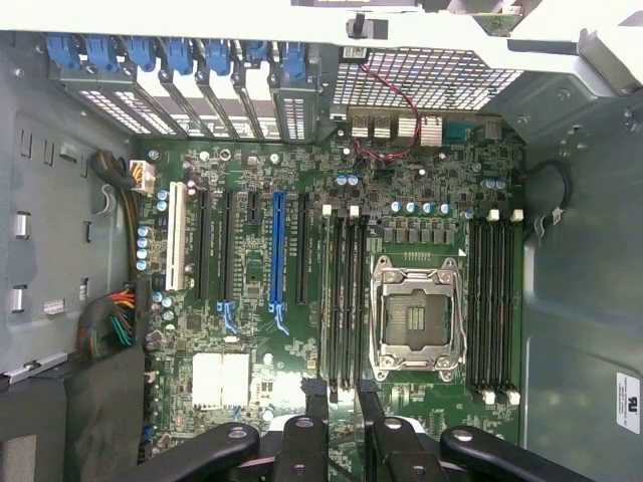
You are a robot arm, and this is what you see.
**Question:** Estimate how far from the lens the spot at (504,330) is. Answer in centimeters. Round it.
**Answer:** 33 cm

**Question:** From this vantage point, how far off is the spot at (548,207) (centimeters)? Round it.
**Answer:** 30 cm

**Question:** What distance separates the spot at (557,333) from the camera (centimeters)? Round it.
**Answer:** 29 cm

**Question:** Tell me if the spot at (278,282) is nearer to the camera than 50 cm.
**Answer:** Yes

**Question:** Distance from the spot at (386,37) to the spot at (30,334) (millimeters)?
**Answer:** 239 mm

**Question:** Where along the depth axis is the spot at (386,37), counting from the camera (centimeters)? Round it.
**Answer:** 18 cm

